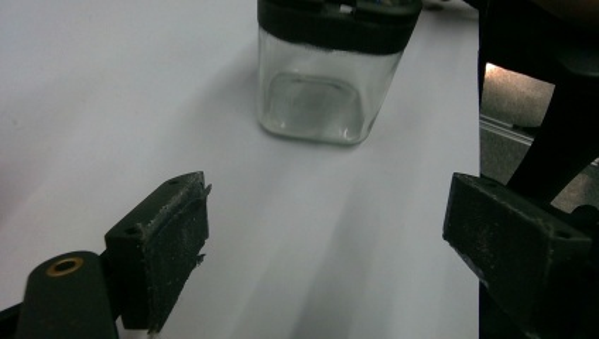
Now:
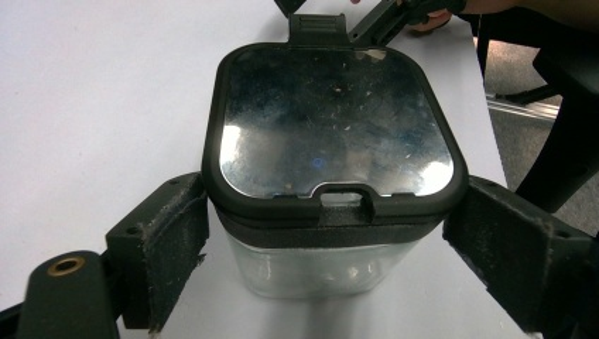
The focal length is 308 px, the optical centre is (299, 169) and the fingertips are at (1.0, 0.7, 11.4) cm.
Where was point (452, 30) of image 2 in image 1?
[462, 13]
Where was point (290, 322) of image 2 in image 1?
[290, 163]
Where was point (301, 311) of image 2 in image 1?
[300, 154]
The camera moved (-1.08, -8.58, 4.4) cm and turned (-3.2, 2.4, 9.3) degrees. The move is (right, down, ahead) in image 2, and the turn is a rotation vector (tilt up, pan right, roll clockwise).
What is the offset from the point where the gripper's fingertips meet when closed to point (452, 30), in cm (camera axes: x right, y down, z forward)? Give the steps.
In image 1: (462, 13)
Lens distortion: small
Without the rotation = (462, 13) rotated by (3.2, -2.4, -9.3) degrees = (422, -30)
Parallax in y = -30 - 30 = -60 px
Pixels from centre = -30 - 169 = -199 px
Depth = (focal length × move down - pixels from centre × move ahead) / parallax = (308 × (-8.58) - (-199) × 4.4) / (-60) = (-2642.64 - (-875.6)) / (-60) = -1767.04 / (-60) = 29.5 cm
Right of the camera ≈ 14.8 cm
Down from the camera ≈ -13.5 cm
From the fingertips = (right, down, depth) - fingertips = (14.8, -13.5, 29.5) - (1.0, 0.7, 11.4) = (13.8, -14.2, 18.1) cm
Would the fingertips close on that exact spot? no
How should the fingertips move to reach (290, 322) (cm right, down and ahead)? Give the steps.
In image 1: (290, 163)
Lens distortion: small
Without the rotation = (290, 163) rotated by (3.2, -2.4, -9.3) degrees = (275, 148)
Parallax in y = 148 - 322 = -174 px
Pixels from centre = 148 - 169 = -21 px
Depth = (focal length × move down - pixels from centre × move ahead) / parallax = (308 × (-8.58) - (-21) × 4.4) / (-174) = (-2642.64 - (-92.4)) / (-174) = -2550.24 / (-174) = 14.7 cm
Right of the camera = (x - centre x) × depth / focal length = (290 - 299) × 14.7 / 308 = -0.4 cm
Down from the camera = (y - centre y) × depth / focal length = (322 - 169) × 14.7 / 308 = 7.3 cm
From the fingertips = (right, down, depth) - fingertips = (-0.4, 7.3, 14.7) - (1.0, 0.7, 11.4) = (-1.4, 6.6, 3.3) cm
Would the fingertips close on that exact spot? no
